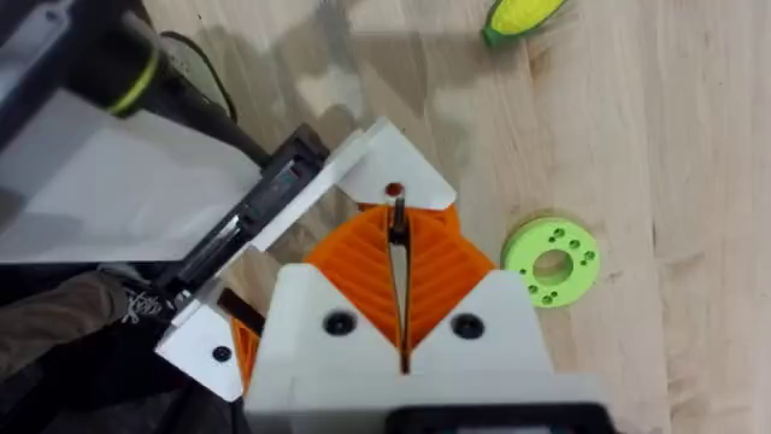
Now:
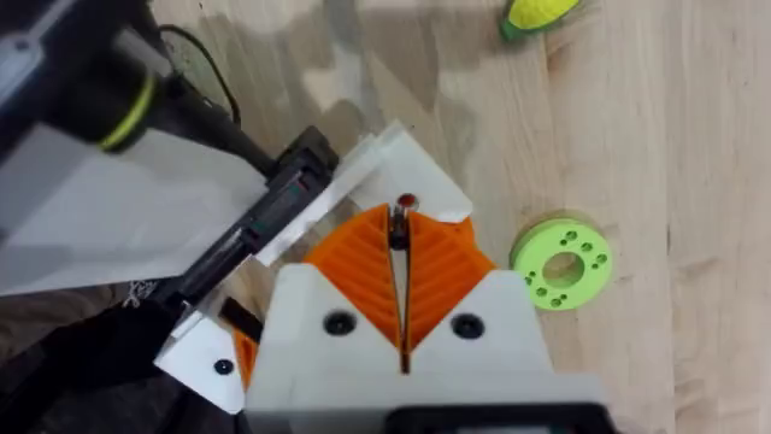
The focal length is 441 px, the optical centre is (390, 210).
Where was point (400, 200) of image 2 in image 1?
[388, 190]
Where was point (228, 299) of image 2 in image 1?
[226, 289]
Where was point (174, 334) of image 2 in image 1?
[174, 322]
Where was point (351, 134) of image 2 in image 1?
[343, 134]
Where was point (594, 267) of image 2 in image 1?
[582, 264]
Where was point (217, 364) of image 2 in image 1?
[215, 351]
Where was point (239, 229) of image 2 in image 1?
[235, 216]
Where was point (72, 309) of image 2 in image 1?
[72, 326]
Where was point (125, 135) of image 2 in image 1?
[131, 103]
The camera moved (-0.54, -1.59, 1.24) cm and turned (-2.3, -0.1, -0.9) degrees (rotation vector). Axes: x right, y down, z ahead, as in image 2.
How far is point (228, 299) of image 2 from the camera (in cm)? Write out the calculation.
In image 1: (226, 289)
Lens distortion: small
Corrected for the turn = (226, 289) rotated by (2.3, 0.1, 0.9) degrees = (227, 268)
Parallax in y = 268 - 299 = -31 px
Pixels from centre = 268 - 210 = 58 px
Depth = (focal length * move down - pixels from centre * move ahead) / parallax = (441 * (-1.59) - 58 * 1.24) / (-31) = (-701.19 - 71.92) / (-31) = -773.11 / (-31) = 24.9 cm
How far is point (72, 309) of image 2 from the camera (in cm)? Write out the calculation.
In image 1: (72, 326)
Lens distortion: small
Corrected for the turn = (72, 326) rotated by (2.3, 0.1, 0.9) degrees = (75, 302)
Parallax in y = 302 - 309 = -7 px, too small to triangulate
Depth by eye ≈ 109.8 cm
